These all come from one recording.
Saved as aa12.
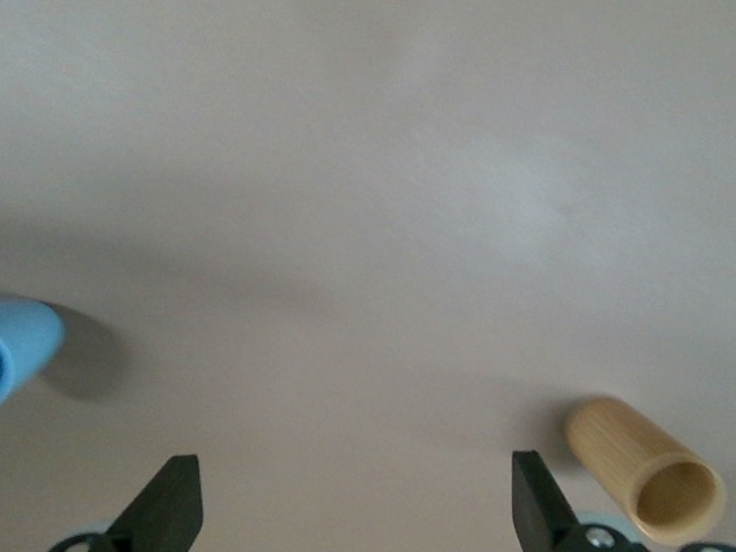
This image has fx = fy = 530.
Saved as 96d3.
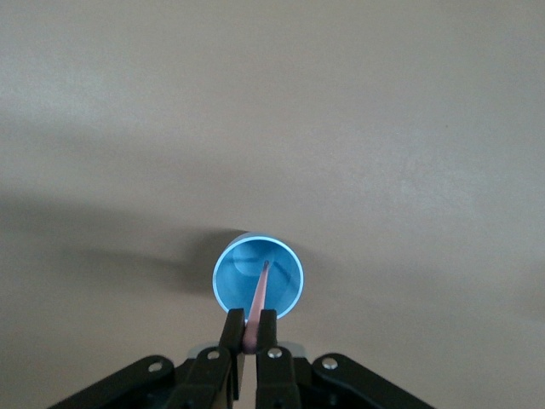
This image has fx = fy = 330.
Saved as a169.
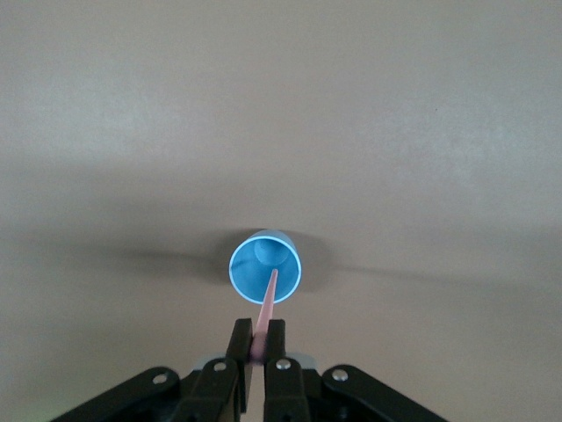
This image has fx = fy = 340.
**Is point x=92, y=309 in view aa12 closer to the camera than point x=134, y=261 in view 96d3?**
no

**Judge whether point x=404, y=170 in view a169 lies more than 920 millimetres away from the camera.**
no

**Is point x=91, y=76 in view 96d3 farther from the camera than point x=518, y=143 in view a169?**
no

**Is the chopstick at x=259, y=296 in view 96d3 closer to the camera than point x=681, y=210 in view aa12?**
yes

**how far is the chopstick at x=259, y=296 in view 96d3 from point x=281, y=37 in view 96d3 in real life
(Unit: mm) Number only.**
303

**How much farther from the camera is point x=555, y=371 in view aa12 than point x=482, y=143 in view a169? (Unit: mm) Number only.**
92

